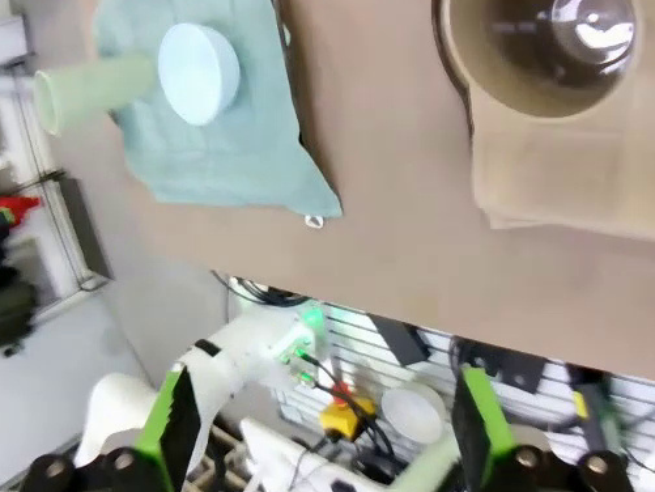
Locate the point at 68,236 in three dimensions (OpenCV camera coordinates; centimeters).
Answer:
(-237.1, -8.8, 390.4)

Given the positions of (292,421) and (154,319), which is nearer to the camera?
(292,421)

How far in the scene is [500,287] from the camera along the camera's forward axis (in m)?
0.425

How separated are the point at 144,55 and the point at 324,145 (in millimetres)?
326

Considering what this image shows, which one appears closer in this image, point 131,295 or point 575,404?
point 575,404

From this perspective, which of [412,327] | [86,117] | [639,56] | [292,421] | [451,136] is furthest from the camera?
[292,421]

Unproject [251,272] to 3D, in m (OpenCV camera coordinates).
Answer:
(-0.108, 0.038, 0.672)

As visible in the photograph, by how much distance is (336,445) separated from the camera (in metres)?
0.898

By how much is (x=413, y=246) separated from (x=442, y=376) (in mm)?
340

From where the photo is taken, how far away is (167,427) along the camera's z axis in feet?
0.368

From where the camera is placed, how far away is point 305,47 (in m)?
0.445

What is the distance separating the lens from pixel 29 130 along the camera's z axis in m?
3.236

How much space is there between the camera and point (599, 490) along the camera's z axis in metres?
0.080

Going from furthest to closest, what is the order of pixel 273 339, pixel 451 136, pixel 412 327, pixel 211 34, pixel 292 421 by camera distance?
pixel 292 421 → pixel 273 339 → pixel 412 327 → pixel 211 34 → pixel 451 136

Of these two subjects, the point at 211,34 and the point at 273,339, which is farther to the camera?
the point at 273,339

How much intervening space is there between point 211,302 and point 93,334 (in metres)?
2.072

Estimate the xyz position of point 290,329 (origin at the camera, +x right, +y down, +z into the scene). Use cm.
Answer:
(-6.7, 15.3, 86.0)

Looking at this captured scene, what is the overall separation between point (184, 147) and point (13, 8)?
154.17 inches

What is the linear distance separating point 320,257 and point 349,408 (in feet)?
1.338

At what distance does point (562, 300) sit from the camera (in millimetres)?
387

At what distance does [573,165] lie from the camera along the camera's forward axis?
319mm

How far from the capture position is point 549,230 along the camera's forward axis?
1.214 feet

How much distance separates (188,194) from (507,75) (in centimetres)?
54.5
